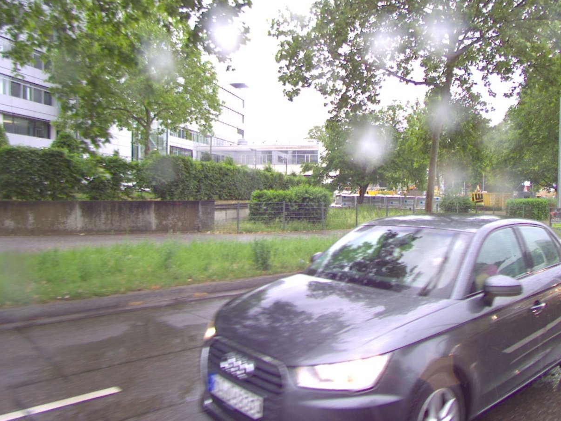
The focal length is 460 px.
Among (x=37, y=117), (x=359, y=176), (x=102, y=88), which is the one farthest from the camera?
(x=37, y=117)

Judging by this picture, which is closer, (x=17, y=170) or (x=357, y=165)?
(x=17, y=170)

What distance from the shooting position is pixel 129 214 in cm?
1806

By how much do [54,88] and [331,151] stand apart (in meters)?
28.8

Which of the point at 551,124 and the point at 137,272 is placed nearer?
the point at 137,272

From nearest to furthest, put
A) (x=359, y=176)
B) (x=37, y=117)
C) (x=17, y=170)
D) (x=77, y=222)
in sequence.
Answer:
(x=17, y=170)
(x=77, y=222)
(x=359, y=176)
(x=37, y=117)

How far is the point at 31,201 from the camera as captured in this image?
15939 mm

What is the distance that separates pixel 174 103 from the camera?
1129 inches

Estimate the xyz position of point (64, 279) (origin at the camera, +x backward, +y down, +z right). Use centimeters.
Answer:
(-785, 110, -360)

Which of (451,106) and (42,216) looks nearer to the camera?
(42,216)

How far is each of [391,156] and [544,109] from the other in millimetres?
12222

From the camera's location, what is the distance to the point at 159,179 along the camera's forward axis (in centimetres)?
1913

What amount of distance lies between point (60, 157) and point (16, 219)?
2499mm

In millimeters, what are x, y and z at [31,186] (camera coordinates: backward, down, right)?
(-16109, -814, -8514)

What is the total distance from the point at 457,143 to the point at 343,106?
468cm

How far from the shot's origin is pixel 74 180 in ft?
56.0

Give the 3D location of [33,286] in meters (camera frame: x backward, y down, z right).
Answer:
(-7.02, 1.09, -3.67)

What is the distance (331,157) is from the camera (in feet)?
121

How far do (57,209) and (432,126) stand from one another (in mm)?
14531

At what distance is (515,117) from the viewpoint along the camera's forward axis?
25.4 metres

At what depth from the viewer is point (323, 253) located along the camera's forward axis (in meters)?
3.98

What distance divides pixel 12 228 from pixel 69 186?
471 cm

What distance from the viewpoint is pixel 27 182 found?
16025mm
